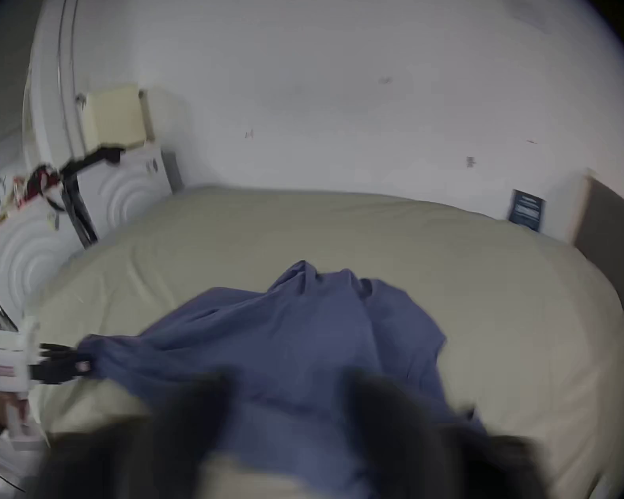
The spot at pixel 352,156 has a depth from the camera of 87.8 cm.
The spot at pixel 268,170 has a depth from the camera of 105.5 cm.
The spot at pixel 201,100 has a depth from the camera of 95.4 cm.
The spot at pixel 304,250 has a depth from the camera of 51.2 cm.
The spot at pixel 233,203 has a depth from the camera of 85.1 cm.
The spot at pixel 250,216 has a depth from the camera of 71.4 cm.
